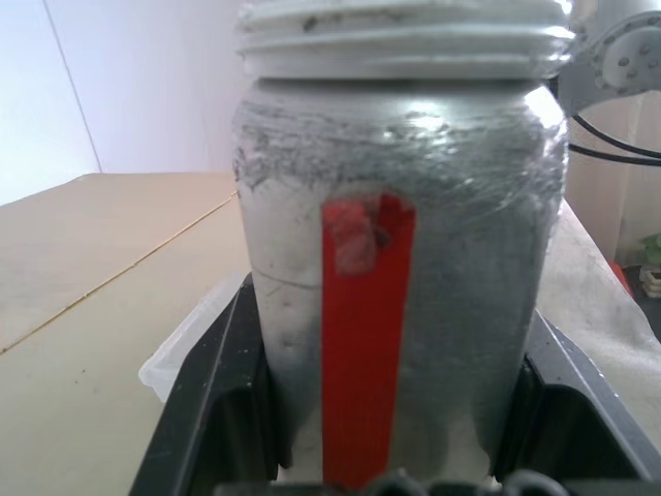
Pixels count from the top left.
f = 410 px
> How much is the distance from the surface at (99, 287) to the surface at (638, 397) (m)? Format: JSON
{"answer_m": 0.399}
> camera to the surface at (167, 237) distance pls
Answer in m. Format: JSON
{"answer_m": 0.459}
> Give me the depth of the surface at (638, 397). Answer in m. Format: JSON
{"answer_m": 0.189}
> How far does the camera sit from the surface at (251, 342) (m)? Format: JSON
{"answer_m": 0.065}
> Need depth of the surface at (99, 287) from the camera. Answer in m. Format: JSON
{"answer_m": 0.364}
> Looking at this photo, is the surface at (461, 446) farther from the camera than the surface at (53, 297)? Format: JSON
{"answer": false}
> Estimate depth: the surface at (337, 459). Answer in m. Format: JSON
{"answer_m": 0.062}
> What is the distance between the surface at (251, 342) and the surface at (53, 297), measured point to point (m)? Format: JSON
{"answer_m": 0.372}
